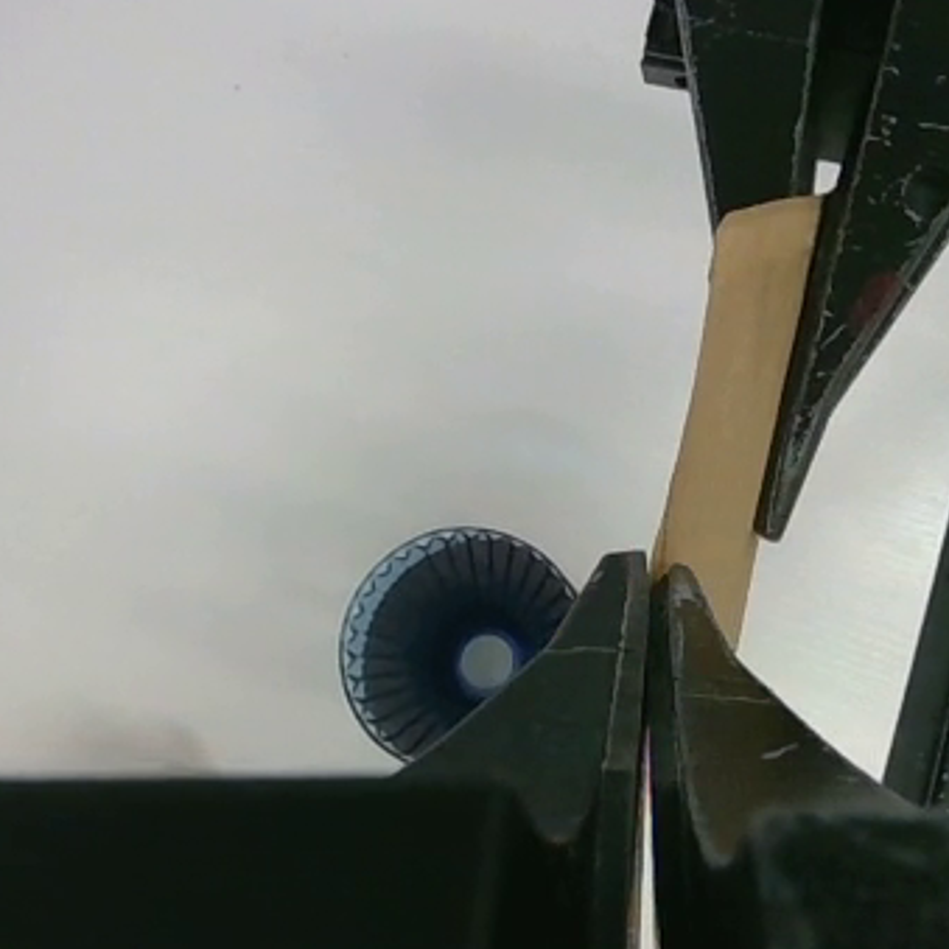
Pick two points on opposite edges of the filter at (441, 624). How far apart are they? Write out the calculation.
Physical size ≈ 8.9 cm
Edges: (357, 709), (521, 545)
Size in pixels = √((521 - 357)² + (709 - 545)²) = 232 px
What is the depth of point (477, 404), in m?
0.611
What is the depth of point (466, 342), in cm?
62.0
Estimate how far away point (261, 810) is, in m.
0.034
